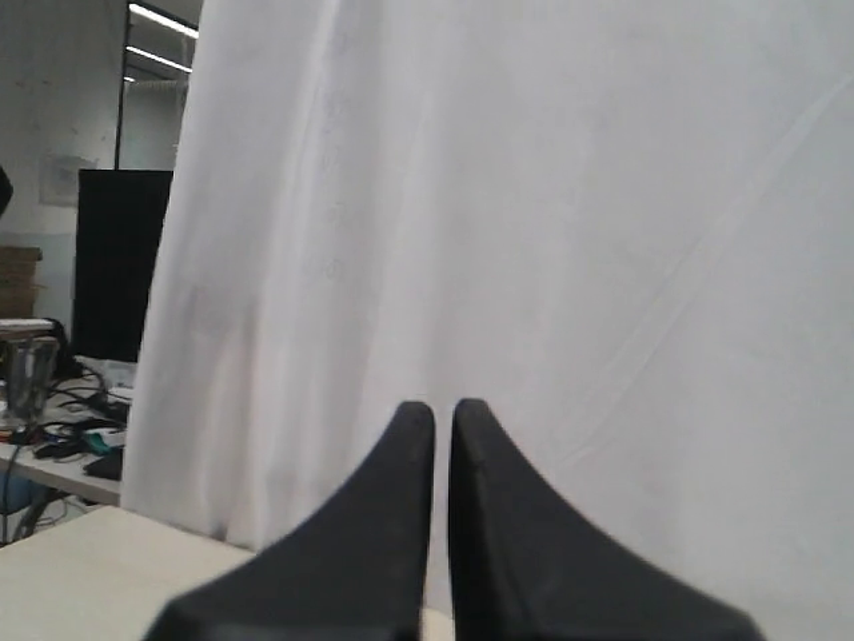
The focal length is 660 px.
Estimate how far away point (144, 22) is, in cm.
484.1
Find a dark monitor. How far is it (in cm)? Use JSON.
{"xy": [119, 262], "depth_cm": 128.5}
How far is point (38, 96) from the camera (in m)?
4.392
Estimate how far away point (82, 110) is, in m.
4.628
